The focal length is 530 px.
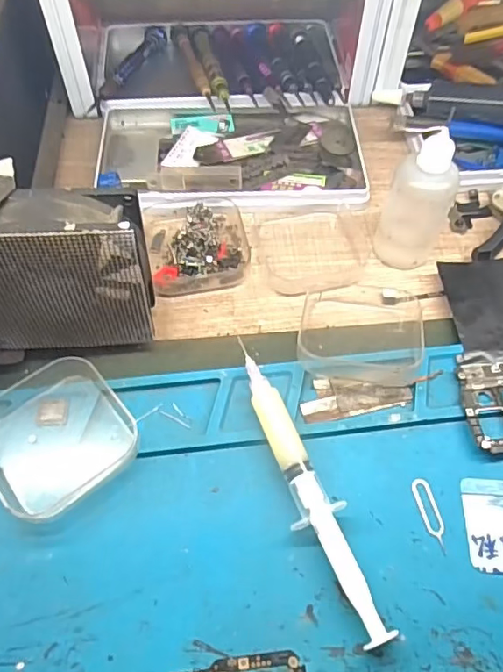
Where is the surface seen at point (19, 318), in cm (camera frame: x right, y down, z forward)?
(-11.0, -0.8, 25.1)

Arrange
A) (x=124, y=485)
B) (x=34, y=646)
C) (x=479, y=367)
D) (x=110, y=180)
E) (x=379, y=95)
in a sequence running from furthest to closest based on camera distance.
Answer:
1. (x=379, y=95)
2. (x=110, y=180)
3. (x=479, y=367)
4. (x=124, y=485)
5. (x=34, y=646)

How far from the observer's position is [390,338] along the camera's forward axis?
0.289 m

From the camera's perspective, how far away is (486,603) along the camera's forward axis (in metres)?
0.218

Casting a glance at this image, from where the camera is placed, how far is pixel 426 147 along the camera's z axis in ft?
0.879

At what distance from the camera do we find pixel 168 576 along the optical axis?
22.2cm

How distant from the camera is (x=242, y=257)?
1.041ft

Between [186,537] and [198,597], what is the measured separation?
25mm

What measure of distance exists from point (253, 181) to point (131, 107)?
0.368 ft

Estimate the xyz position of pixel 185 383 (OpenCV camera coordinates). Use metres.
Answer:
(-0.034, 0.024, 0.269)

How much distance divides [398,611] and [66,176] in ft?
1.044

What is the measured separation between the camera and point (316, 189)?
0.348 metres

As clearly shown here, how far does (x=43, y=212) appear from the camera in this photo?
215 millimetres

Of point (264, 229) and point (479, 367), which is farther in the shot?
point (264, 229)

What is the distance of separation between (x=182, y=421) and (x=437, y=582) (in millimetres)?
133

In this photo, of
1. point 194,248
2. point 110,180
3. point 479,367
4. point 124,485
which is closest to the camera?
point 124,485

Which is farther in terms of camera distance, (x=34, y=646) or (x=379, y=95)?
(x=379, y=95)

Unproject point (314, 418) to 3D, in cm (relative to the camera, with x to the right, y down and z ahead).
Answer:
(3.1, 4.1, 26.2)

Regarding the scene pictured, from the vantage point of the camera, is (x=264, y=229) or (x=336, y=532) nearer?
(x=336, y=532)

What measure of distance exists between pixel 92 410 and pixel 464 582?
18.3 centimetres

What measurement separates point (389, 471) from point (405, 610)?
0.058 m

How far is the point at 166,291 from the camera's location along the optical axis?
1.002 ft

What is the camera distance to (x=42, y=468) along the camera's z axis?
0.241 metres
